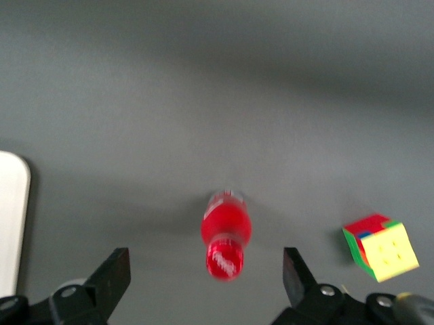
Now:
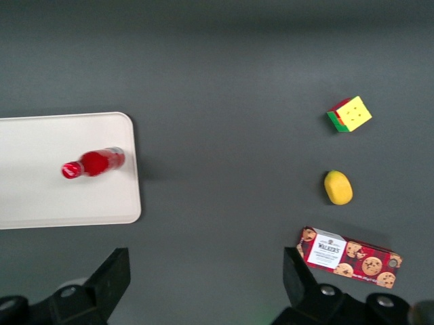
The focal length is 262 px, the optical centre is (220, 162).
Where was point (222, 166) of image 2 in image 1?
[156, 273]
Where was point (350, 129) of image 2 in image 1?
[377, 277]
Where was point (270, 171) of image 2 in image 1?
[232, 299]
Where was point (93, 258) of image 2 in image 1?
out of view
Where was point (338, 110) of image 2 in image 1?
[363, 239]
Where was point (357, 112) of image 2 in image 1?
[395, 251]
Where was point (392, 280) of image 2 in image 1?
out of view
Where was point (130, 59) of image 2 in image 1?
[51, 71]
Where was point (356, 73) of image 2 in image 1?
[400, 178]
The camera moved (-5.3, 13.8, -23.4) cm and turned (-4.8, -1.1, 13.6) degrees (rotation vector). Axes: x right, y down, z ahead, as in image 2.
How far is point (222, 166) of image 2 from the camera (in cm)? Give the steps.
Match in image 1: (156, 273)
Lens distortion: small
Corrected for the turn = (156, 273) rotated by (4.8, 1.1, -13.6) degrees = (188, 259)
Parallax in y = 259 - 166 = 93 px
Pixels from centre = 259 - 162 = 97 px
Depth = (focal length * move down - pixels from centre * move ahead) / parallax = (262 * 13.8 - 97 * (-23.4)) / 93 = (3615.6 - (-2269.8)) / 93 = 5885.4 / 93 = 63.3 cm
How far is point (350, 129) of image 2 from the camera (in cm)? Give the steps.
Match in image 1: (377, 277)
Lens distortion: small
Corrected for the turn = (377, 277) rotated by (4.8, 1.1, -13.6) degrees = (399, 214)
Parallax in y = 214 - 129 = 85 px
Pixels from centre = 214 - 162 = 52 px
Depth = (focal length * move down - pixels from centre * move ahead) / parallax = (262 * 13.8 - 52 * (-23.4)) / 85 = (3615.6 - (-1216.8)) / 85 = 4832.4 / 85 = 56.9 cm
